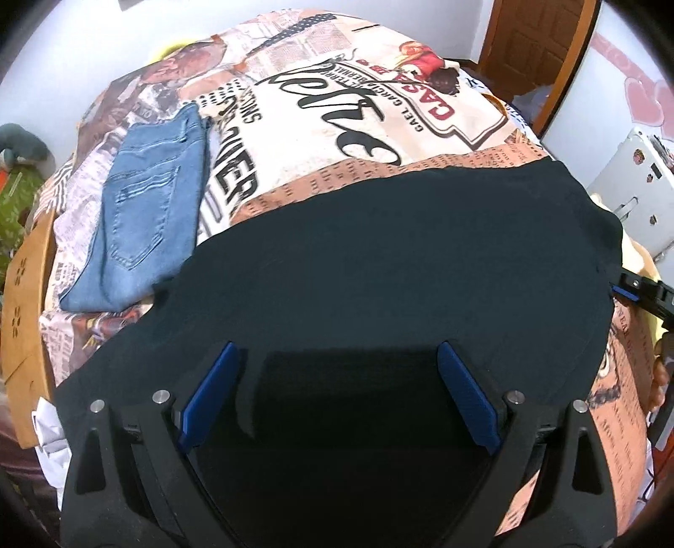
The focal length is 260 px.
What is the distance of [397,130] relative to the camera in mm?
235

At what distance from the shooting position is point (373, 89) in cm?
24.2

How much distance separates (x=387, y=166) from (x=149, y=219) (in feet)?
0.879

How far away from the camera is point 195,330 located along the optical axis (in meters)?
0.139

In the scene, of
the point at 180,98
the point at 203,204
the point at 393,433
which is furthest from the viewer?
the point at 180,98

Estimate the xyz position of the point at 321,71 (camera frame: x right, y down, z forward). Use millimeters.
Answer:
(-21, -255, 259)

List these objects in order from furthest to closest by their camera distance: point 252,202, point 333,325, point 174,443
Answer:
point 252,202, point 333,325, point 174,443

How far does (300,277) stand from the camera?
139mm

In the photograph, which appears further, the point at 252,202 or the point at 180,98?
the point at 180,98

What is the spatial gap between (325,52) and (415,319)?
0.482 meters

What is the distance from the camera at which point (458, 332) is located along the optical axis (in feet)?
0.361

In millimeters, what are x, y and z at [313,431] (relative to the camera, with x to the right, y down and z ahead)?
(-11, 71, 99)

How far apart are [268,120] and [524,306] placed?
0.905 ft

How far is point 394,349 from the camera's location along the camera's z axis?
112mm

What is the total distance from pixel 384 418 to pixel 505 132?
0.360m

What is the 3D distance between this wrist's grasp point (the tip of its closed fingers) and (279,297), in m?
0.038

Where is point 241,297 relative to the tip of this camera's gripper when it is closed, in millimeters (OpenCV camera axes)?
(-55, -20, 11)

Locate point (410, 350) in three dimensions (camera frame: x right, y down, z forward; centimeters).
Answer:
(3.3, 3.5, 11.0)

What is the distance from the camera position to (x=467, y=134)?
0.802ft

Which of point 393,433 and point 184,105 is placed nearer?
point 393,433

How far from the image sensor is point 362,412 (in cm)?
10.0

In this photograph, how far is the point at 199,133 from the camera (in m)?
0.273

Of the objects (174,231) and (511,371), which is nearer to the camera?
(511,371)

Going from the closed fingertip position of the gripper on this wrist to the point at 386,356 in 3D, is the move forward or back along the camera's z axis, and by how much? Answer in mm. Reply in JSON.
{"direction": "back", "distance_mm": 20}

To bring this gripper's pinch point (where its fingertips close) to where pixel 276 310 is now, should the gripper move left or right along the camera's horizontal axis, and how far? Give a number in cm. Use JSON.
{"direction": "left", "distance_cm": 3.2}

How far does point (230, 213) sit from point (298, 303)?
0.398 feet

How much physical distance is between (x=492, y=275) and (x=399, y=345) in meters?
0.063
